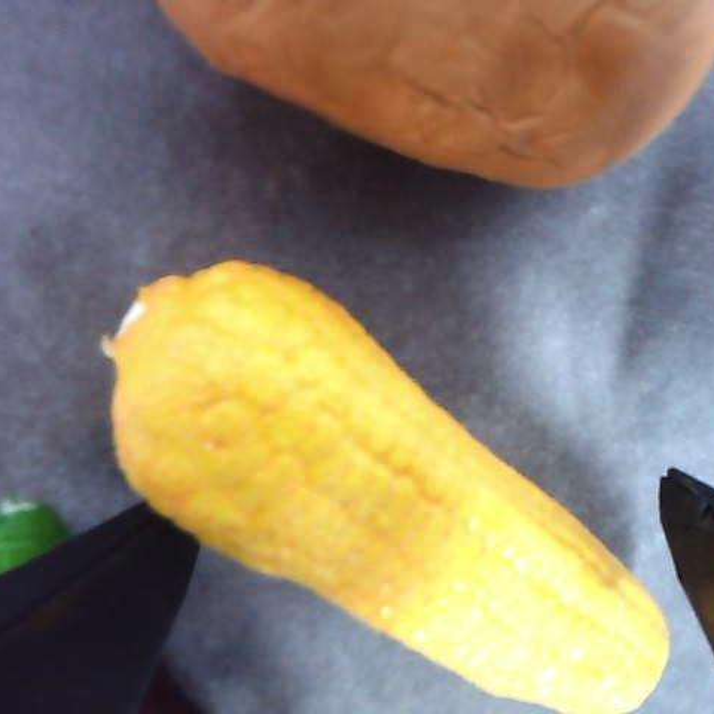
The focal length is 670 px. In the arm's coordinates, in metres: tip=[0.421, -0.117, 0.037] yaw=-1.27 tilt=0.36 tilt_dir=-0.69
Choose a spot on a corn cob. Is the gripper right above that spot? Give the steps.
Corn cob: at (366, 493)
Going straight down, the gripper lands at: (434, 494)
Gap right in the picture: about -0.017 m
Gap up in the picture: about 0.008 m
Picture right, in the arm's axes = (cos(yaw), sin(yaw)) = (cos(-1.27), sin(-1.27)) = (0.296, -0.955)
Picture up, in the arm's axes = (-sin(yaw), cos(yaw)) = (0.955, 0.296)
Move = gap right * picture right + gap up * picture up = -0.017 * (0.296, -0.955) + 0.008 * (0.955, 0.296) = (0.003, 0.019) m
Goal = tip + move = (0.421, -0.117) + (0.003, 0.019) = (0.424, -0.098) m
Length of the move = sqrt(0.003^2 + 0.019^2) = 0.019 m
Lined up (within 0.02 m)? 0.019 < 0.02, so yes
